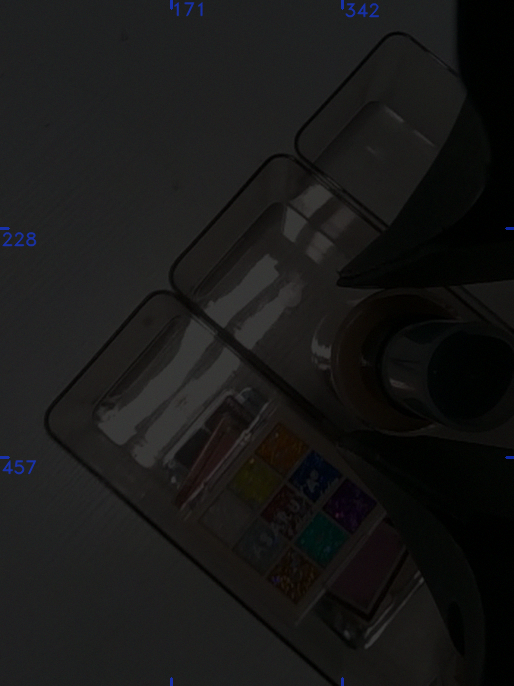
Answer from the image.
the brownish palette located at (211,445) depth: 25.7 cm.
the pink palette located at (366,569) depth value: 25.2 cm.
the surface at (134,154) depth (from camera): 31.3 cm.
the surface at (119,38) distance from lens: 32.0 cm.
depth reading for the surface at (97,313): 30.5 cm.
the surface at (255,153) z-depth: 31.3 cm.
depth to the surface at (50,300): 30.6 cm.
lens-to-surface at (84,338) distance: 30.4 cm.
